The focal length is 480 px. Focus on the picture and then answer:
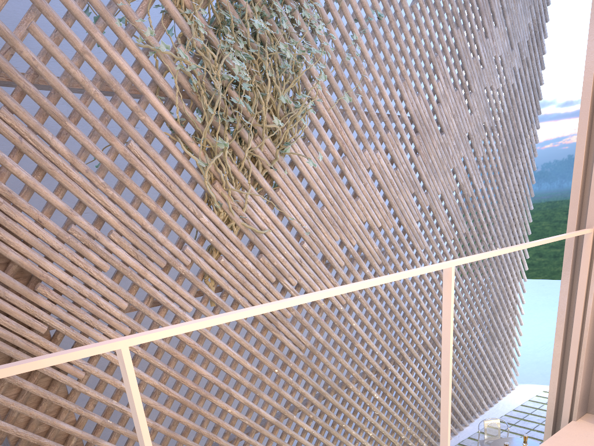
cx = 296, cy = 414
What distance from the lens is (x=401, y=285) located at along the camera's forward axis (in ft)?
10.5

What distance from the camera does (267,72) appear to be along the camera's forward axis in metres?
2.02

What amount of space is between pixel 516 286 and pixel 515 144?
1269 millimetres

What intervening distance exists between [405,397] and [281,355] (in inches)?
53.7

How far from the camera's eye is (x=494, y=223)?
4.08 meters

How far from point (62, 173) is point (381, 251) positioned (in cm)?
208

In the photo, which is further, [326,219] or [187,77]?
[326,219]

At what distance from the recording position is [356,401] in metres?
5.13

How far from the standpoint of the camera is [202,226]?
2.02m

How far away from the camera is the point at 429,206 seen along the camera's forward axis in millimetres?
3306

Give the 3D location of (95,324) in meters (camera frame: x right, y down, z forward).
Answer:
(-0.75, -0.34, 1.79)

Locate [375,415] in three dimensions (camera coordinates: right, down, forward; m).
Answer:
(0.56, 0.00, 3.41)

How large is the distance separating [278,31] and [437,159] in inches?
59.7

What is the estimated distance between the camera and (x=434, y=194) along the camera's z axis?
10.8ft

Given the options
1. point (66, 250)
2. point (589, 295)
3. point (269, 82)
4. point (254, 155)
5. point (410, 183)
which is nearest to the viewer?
point (589, 295)

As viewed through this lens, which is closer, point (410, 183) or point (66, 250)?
point (66, 250)

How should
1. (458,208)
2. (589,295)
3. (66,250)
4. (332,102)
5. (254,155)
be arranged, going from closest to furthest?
1. (589,295)
2. (66,250)
3. (254,155)
4. (332,102)
5. (458,208)

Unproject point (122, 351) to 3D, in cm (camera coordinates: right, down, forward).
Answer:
(-17, -6, 47)

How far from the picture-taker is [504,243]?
4444mm

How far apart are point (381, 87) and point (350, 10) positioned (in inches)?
76.8

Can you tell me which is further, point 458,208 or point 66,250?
point 458,208

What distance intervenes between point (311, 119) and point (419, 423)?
237 cm

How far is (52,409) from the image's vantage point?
1820mm
